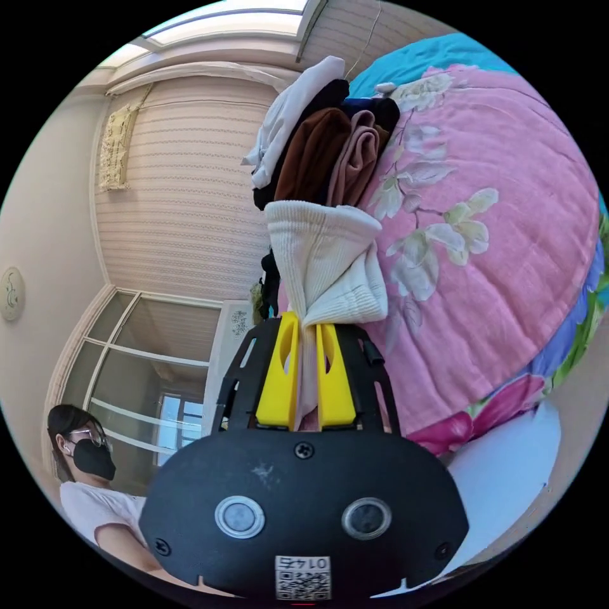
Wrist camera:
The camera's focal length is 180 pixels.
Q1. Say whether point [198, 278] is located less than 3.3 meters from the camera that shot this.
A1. Yep

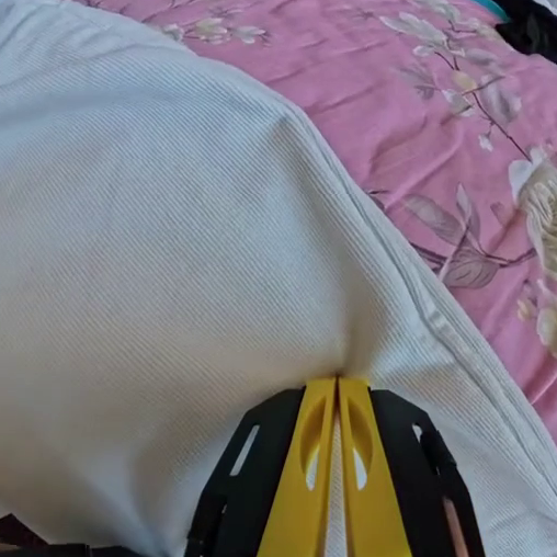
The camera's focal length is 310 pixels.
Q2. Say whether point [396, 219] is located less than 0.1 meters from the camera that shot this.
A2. Nope

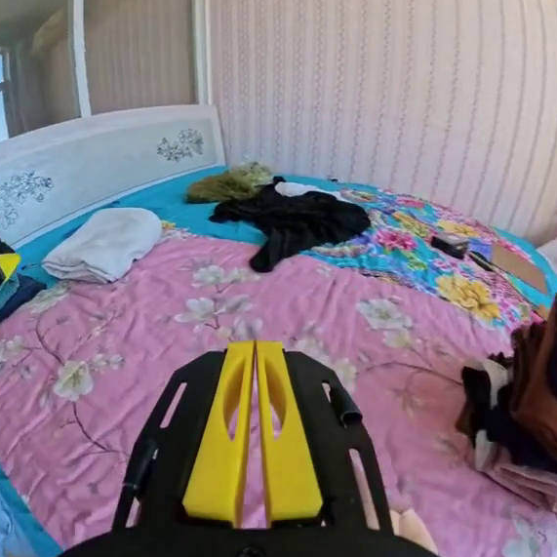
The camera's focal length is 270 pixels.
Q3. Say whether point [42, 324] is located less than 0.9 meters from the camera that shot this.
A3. Yep

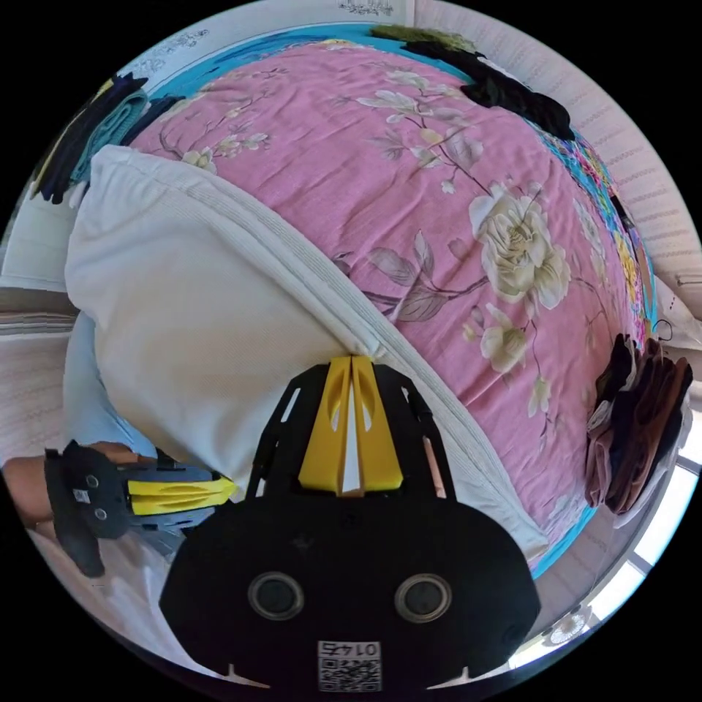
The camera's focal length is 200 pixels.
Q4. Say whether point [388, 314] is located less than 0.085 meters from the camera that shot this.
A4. Nope

